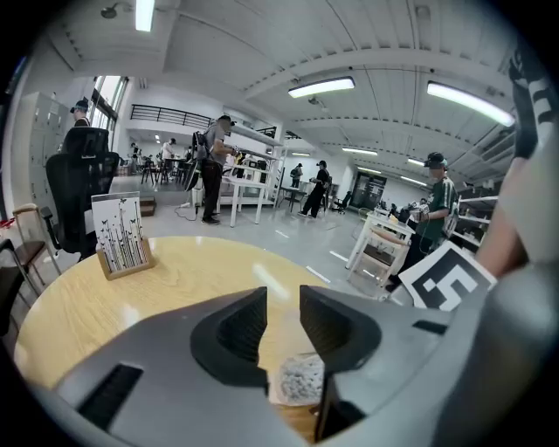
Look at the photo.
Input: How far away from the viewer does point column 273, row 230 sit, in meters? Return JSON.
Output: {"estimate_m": 2.423}
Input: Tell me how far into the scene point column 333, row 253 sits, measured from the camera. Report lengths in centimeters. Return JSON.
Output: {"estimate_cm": 207.4}
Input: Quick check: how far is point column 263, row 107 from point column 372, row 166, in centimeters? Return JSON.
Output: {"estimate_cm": 482.4}
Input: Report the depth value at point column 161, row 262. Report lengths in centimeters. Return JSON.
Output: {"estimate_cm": 21.4}
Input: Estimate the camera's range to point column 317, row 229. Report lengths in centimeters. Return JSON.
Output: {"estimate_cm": 300.4}
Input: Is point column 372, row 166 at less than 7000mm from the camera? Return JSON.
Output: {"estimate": true}
